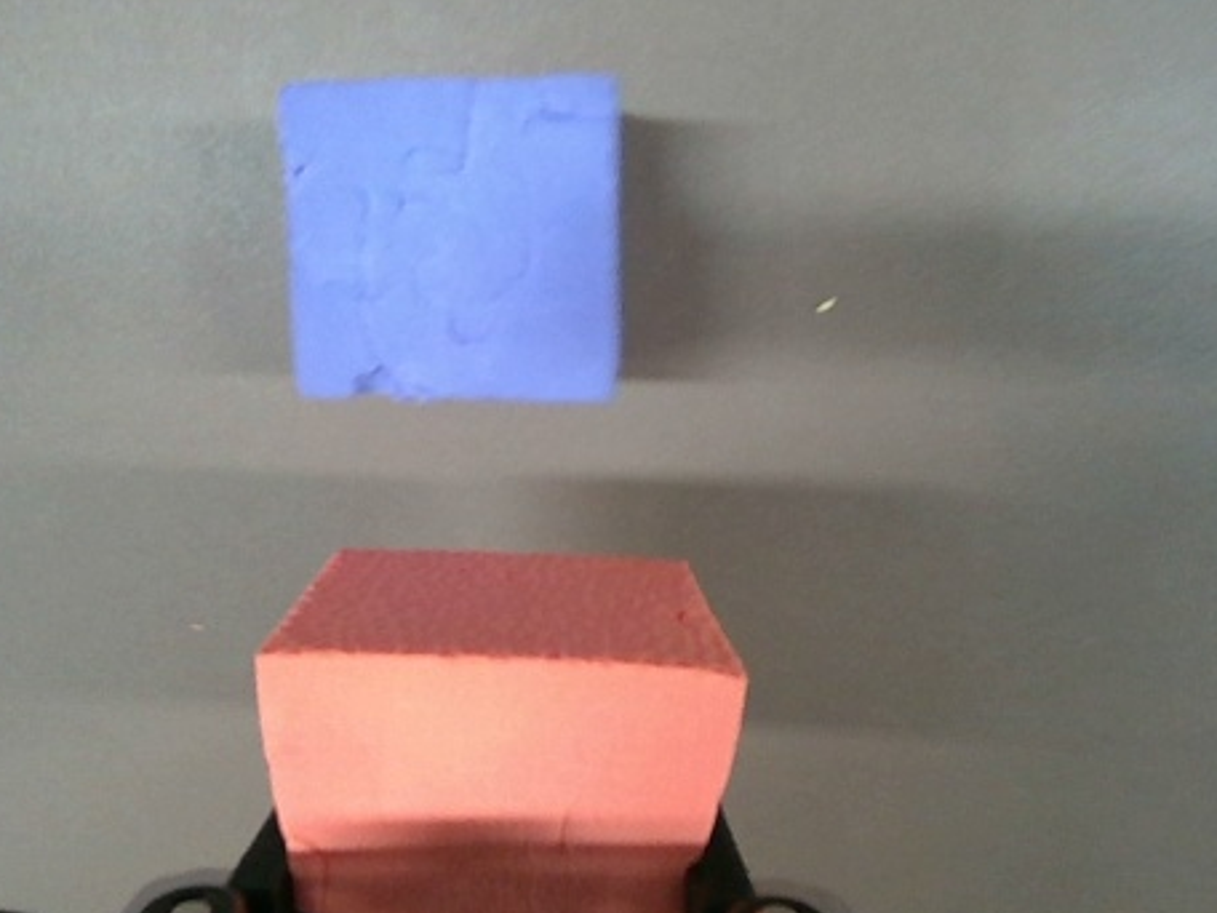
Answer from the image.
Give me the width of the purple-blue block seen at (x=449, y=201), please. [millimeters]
60
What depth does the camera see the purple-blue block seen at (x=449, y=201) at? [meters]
0.187
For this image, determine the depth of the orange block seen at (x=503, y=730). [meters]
0.125
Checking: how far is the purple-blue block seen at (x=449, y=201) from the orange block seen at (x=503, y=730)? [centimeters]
10.2
